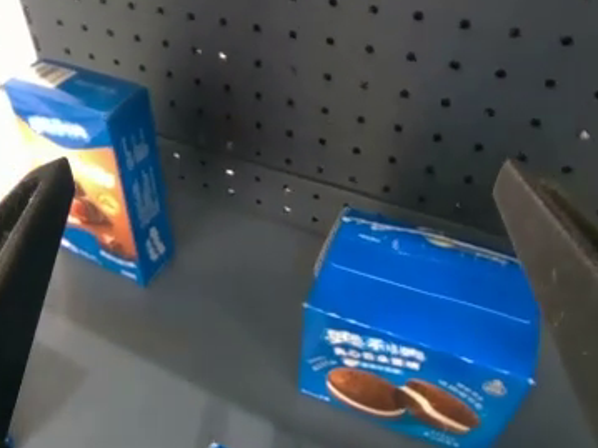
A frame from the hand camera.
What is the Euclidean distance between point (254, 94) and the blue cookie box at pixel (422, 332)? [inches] 8.1
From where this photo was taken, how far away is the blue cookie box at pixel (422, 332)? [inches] 10.8
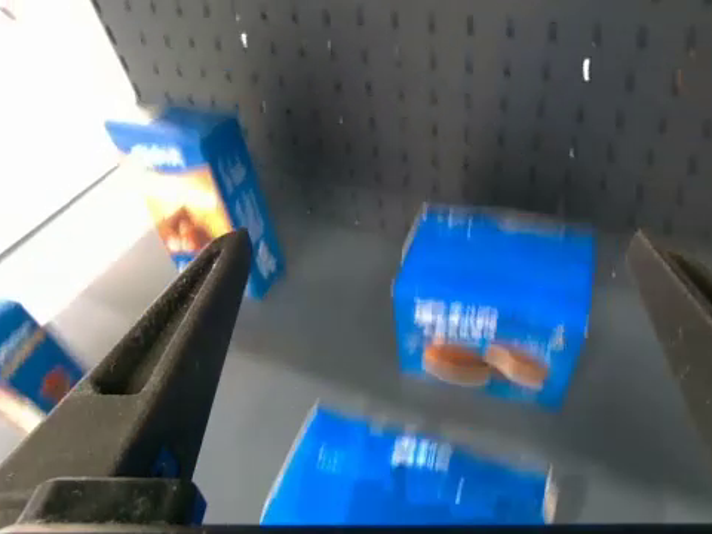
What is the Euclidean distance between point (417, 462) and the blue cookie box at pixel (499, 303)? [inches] 4.0
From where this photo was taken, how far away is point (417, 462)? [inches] 8.1
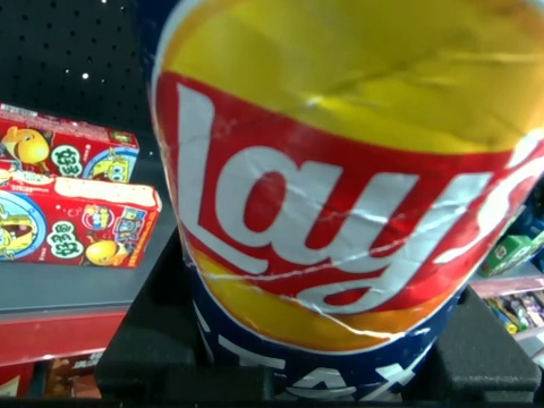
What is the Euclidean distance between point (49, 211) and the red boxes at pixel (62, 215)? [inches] 0.5
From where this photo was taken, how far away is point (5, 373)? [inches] 24.0
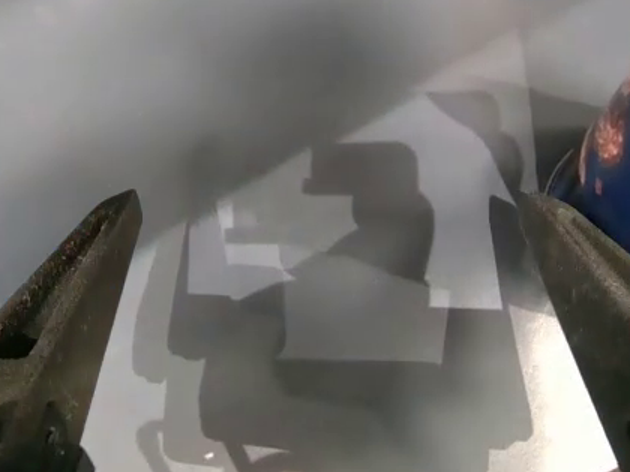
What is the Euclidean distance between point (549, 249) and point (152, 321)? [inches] 4.8
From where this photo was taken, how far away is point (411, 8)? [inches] 7.1
